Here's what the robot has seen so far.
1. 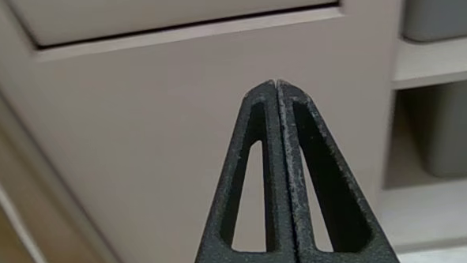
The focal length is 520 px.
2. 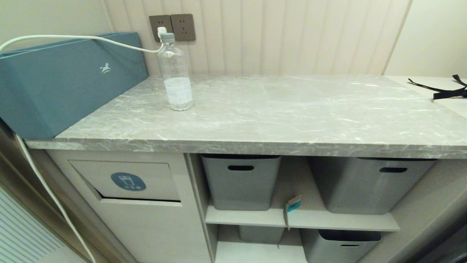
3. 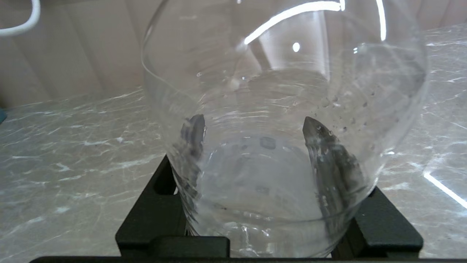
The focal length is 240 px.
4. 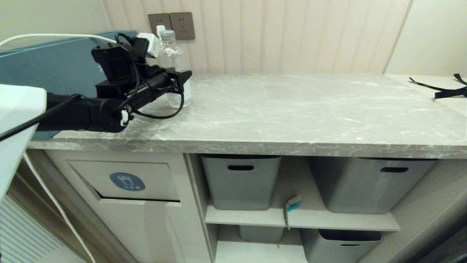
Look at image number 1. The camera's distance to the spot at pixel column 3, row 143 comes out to twenty-one inches.
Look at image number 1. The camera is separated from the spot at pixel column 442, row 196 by thirty-six inches.
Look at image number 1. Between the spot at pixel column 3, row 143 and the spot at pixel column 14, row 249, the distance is seven inches.
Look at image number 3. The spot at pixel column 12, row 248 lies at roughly seven inches from the camera.
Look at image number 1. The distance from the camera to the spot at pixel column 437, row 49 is twenty-three inches.
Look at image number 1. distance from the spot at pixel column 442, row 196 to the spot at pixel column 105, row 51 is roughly twenty-seven inches
